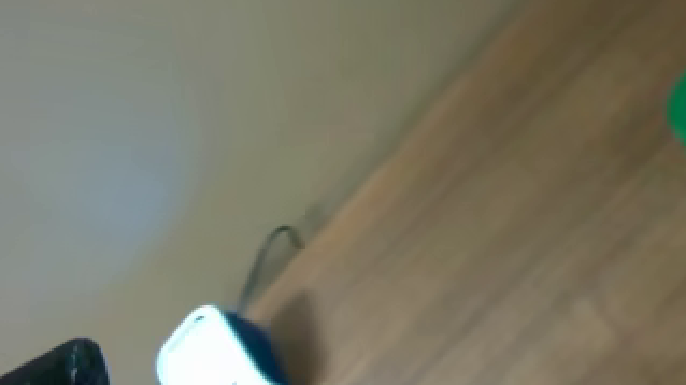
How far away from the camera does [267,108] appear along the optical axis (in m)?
0.689

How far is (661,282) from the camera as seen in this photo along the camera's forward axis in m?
0.481

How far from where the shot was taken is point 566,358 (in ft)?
1.685

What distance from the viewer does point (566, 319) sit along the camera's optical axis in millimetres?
525

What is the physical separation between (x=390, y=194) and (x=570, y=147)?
0.207 m

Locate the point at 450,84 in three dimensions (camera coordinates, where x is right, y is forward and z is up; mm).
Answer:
(116, 731, 115)

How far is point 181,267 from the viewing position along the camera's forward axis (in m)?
0.765

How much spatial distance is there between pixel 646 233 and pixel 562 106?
0.154 m

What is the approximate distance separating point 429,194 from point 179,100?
0.250 m

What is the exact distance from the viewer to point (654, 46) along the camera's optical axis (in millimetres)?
561

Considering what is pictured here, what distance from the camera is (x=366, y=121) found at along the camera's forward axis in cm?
73.5

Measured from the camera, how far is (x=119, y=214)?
0.705 metres

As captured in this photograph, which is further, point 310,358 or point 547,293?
point 310,358

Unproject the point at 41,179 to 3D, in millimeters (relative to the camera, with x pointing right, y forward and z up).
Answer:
(-264, 660, 14)

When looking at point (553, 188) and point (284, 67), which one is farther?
point (284, 67)

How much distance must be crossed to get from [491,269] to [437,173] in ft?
0.432

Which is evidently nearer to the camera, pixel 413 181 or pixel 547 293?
pixel 547 293
